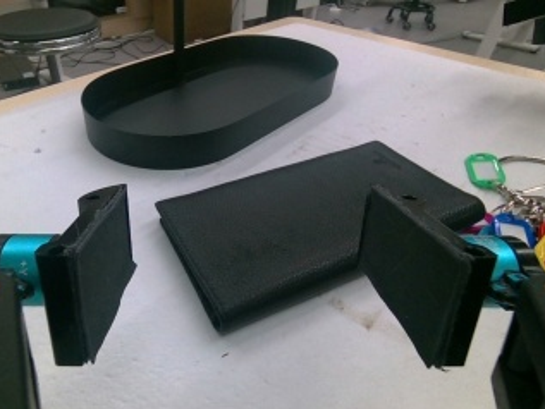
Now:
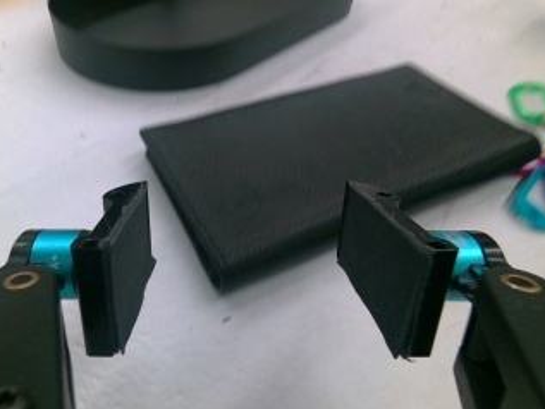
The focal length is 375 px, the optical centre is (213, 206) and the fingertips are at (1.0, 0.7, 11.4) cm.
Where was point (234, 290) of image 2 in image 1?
[231, 332]
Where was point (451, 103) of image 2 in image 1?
[411, 173]
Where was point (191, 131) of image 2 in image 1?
[196, 203]
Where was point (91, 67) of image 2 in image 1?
[114, 150]
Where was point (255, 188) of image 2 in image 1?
[247, 248]
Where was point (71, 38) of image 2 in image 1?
[97, 126]
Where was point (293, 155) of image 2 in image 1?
[278, 220]
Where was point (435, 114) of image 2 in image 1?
[398, 182]
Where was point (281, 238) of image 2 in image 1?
[267, 288]
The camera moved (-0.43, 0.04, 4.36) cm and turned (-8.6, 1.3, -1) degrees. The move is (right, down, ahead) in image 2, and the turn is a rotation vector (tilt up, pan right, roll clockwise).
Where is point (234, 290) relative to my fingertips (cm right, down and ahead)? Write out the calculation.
In image 1: (231, 332)
Lens distortion: small
Without the rotation = (231, 332) rotated by (8.6, -1.3, 1) degrees = (220, 272)
Parallax in y = 272 - 290 = -18 px
Pixels from centre = 272 - 206 = 66 px
Depth = (focal length · move down - pixels from centre · move ahead) / parallax = (375 · 0.04 - 66 · 4.36) / (-18) = (15 - 287.76) / (-18) = -272.76 / (-18) = 15.2 cm
Right of the camera = (x - centre x) · depth / focal length = (234 - 213) · 15.2 / 375 = 0.9 cm
Down from the camera = (y - centre y) · depth / focal length = (290 - 206) · 15.2 / 375 = 3.4 cm
Offset = (right, down, depth) - fingertips = (0.9, 3.4, 15.2) - (1.0, 0.7, 11.4) = (-0.1, 2.7, 3.8) cm
Between the fingers? no
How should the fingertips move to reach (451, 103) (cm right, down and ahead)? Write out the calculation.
In image 1: (411, 173)
Lens distortion: small
Without the rotation = (411, 173) rotated by (8.6, -1.3, 1) degrees = (406, 119)
Parallax in x = 406 - 451 = -45 px
Pixels from centre = 406 - 213 = 193 px
Depth = (focal length · move right - pixels from centre · move ahead) / parallax = (375 · (-0.43) - 193 · 4.36) / (-45) = (-161.25 - 841.48) / (-45) = -1002.73 / (-45) = 22.3 cm
Right of the camera ≈ 14.4 cm
Down from the camera ≈ -6.1 cm
Offset = (right, down, depth) - fingertips = (14.4, -6.1, 22.3) - (1.0, 0.7, 11.4) = (13.4, -6.8, 10.9) cm
Between the fingers? no
